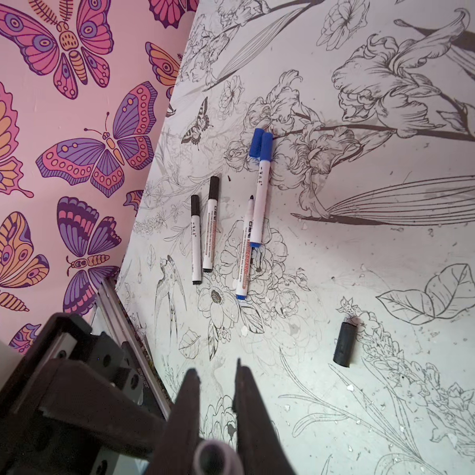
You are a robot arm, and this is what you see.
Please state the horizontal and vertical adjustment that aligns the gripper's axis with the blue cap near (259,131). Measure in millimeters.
To line the gripper up with the blue cap near (259,131) in its own frame, it should move 61 millimeters to the right and 39 millimeters up.
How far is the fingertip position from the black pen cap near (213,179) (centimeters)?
It's 34 centimeters.
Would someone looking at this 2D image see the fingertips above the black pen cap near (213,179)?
No.
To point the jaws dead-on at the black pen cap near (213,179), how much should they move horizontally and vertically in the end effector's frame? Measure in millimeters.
Shift 1 millimeter to the right and 31 millimeters down.
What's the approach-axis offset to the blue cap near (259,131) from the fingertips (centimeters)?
The blue cap near (259,131) is 31 centimeters ahead.
